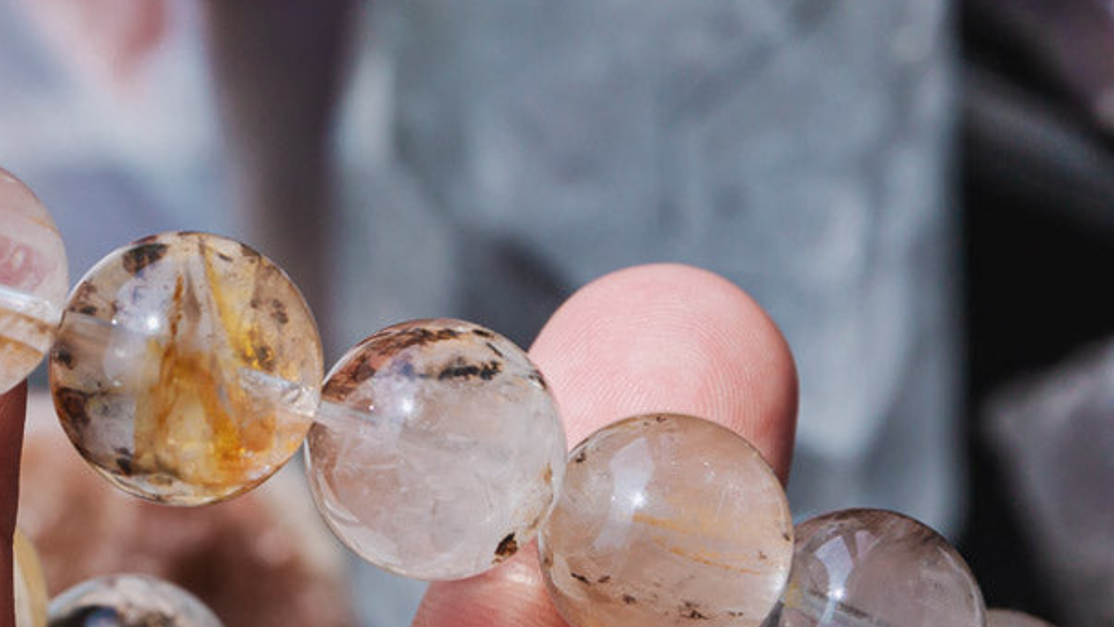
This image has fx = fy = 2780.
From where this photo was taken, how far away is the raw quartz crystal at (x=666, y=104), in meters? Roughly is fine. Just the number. 0.22
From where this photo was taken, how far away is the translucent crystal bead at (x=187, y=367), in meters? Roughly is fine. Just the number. 0.13
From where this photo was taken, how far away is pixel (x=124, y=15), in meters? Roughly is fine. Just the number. 0.22
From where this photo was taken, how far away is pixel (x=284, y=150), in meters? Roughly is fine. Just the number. 0.24
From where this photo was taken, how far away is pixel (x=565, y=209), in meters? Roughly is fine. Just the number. 0.22
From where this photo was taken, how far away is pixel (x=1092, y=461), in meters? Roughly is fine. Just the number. 0.23
